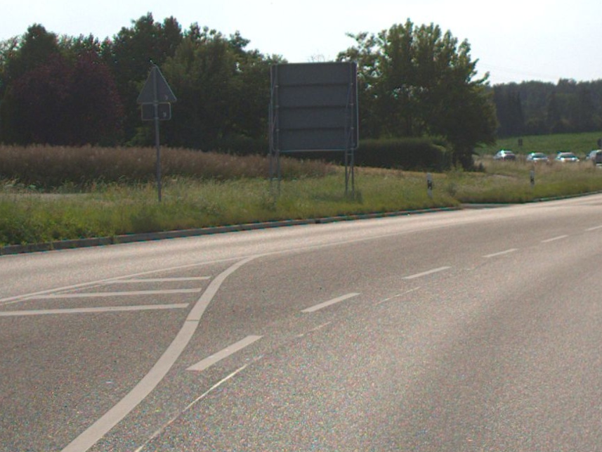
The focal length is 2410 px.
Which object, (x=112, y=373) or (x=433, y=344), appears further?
(x=433, y=344)

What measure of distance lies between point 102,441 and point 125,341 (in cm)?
635

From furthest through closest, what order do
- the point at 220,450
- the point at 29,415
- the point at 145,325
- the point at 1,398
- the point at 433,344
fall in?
the point at 145,325 → the point at 433,344 → the point at 1,398 → the point at 29,415 → the point at 220,450

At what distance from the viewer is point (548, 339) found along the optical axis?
1948 centimetres

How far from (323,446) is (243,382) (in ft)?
10.8

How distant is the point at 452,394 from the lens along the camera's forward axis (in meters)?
15.2

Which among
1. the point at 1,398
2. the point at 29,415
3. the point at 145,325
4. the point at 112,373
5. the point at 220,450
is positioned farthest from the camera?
the point at 145,325

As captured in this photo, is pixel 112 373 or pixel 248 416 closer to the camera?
pixel 248 416

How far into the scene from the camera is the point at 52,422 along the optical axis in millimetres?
13236

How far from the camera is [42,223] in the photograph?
38.0m

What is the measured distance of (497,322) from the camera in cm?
2102

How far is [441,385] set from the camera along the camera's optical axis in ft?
51.4

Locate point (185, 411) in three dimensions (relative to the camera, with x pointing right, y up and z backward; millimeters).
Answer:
(-667, -1061, -13894)

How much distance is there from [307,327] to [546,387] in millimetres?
5256

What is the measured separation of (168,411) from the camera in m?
13.9

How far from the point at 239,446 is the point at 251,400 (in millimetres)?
2311

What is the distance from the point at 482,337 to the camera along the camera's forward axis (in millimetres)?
19566

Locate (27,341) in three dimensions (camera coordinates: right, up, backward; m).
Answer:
(-2.14, -0.89, -18.80)

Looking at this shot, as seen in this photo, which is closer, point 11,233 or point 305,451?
point 305,451

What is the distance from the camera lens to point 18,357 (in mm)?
17332

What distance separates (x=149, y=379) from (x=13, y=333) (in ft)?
13.3

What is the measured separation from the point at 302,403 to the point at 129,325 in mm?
6212

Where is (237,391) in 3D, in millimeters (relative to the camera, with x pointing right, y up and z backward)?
(-405, -1035, -15208)
